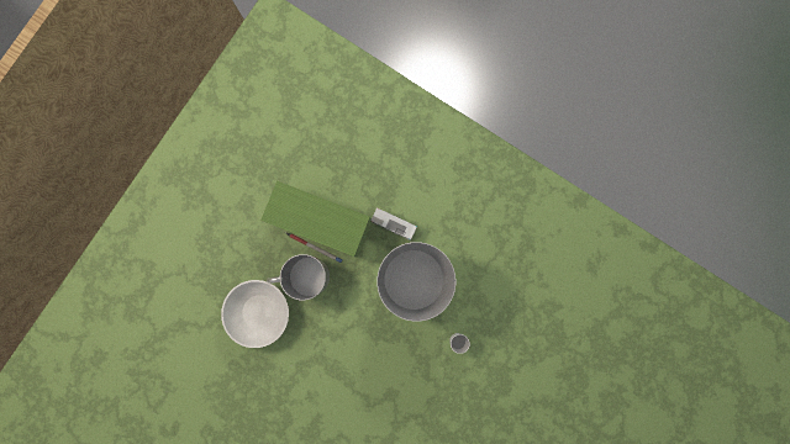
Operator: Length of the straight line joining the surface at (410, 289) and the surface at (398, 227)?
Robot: About 11.5 centimetres
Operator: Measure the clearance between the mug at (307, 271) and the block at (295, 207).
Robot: About 2.5 centimetres
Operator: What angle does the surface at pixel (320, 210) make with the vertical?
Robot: About 90°
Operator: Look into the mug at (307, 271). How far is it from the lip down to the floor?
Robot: About 8.0 centimetres
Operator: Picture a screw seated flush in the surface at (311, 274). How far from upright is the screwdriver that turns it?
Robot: About 0°
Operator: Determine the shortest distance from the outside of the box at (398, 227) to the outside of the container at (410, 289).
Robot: About 1.4 centimetres
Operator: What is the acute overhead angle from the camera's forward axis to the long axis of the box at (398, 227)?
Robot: About 63°
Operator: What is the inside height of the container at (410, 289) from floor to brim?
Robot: About 14.3 centimetres
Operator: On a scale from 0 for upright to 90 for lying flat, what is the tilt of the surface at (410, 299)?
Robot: About 90°
